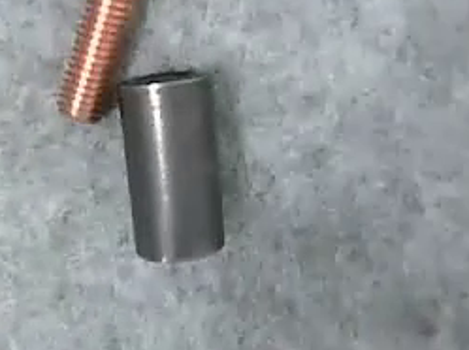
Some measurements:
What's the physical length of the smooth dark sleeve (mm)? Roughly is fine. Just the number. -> 36
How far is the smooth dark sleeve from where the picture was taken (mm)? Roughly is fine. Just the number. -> 159
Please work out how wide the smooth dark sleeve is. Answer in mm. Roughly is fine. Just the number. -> 18
